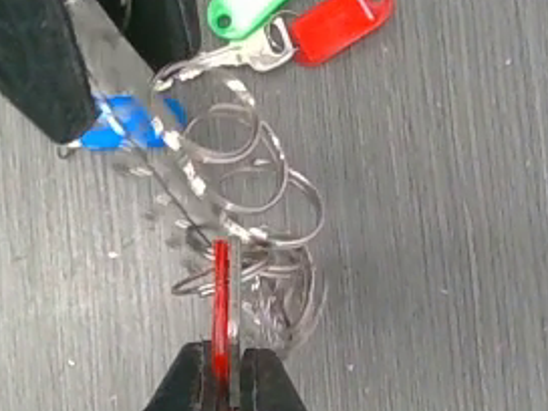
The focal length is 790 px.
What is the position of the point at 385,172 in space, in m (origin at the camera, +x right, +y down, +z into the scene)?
(0.048, -0.014, 0.344)

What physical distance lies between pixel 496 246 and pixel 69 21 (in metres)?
0.249

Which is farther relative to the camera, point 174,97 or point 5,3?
point 174,97

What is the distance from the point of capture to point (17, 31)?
137mm

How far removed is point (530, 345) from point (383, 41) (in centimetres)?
14.5

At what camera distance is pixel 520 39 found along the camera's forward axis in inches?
13.82

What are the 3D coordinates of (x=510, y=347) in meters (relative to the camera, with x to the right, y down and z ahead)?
(0.101, 0.061, 0.339)

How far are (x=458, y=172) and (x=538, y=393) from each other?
10.1 cm

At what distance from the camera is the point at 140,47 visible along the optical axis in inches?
6.30

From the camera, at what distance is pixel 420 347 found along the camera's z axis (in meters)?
0.338

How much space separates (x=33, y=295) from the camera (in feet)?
1.099

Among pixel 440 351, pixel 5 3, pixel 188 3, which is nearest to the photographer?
pixel 5 3

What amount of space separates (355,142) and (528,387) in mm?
129

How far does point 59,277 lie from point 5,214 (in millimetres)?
36

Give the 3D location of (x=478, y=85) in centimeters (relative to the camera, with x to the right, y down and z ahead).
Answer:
(8.8, -5.1, 34.9)

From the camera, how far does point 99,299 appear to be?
1.101 ft

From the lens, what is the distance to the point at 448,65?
0.349m

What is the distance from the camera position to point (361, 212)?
1.123 feet

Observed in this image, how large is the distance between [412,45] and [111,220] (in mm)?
150

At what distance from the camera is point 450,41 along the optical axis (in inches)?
13.79

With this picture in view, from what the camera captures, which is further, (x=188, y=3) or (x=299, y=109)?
(x=299, y=109)

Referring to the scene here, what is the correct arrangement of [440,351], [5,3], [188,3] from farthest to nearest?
[440,351] → [188,3] → [5,3]

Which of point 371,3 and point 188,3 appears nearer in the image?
point 188,3
